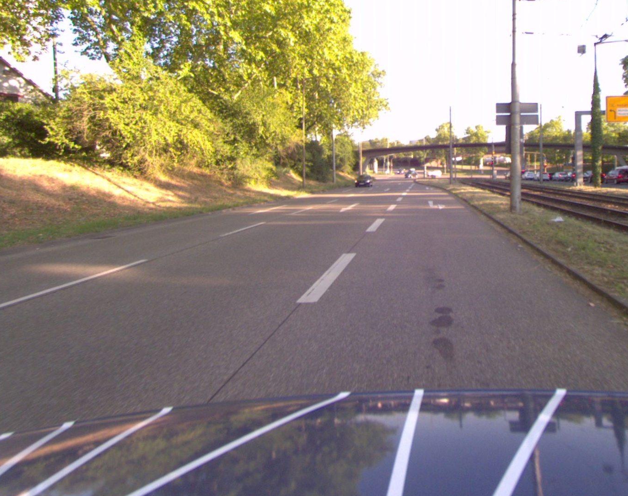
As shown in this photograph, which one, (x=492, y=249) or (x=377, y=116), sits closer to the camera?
(x=492, y=249)

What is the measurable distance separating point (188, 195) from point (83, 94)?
6286 mm

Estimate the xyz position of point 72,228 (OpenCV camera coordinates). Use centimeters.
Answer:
(-667, -74, 1441)

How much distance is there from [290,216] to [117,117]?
29.8 ft

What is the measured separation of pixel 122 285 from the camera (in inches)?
309

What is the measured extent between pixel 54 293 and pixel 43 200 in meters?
11.2

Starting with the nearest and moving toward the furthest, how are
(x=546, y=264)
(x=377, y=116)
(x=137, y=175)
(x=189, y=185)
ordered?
(x=546, y=264)
(x=137, y=175)
(x=189, y=185)
(x=377, y=116)

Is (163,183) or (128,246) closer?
(128,246)

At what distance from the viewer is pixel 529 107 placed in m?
11.6

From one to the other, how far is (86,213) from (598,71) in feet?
93.8

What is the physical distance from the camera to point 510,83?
11.4 metres

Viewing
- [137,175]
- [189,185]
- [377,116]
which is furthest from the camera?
[377,116]

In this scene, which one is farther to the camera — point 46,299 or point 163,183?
point 163,183

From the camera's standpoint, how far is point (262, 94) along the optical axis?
3331 centimetres

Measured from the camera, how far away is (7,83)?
3171 centimetres

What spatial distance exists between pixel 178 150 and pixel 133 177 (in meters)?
4.40

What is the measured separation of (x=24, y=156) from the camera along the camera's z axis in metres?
25.3

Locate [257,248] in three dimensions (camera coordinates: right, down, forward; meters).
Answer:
(-1.16, -0.05, 10.46)

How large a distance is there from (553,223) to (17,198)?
56.2 ft

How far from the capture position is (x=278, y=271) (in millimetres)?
7858

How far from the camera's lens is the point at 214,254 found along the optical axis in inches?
393

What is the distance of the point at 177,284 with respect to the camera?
7.57 meters

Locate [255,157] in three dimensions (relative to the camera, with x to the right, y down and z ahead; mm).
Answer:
(-4056, -6945, 33203)
